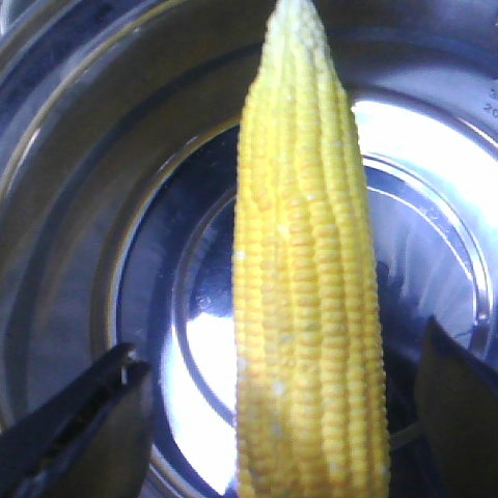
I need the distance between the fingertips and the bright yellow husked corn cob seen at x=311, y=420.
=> 16 mm
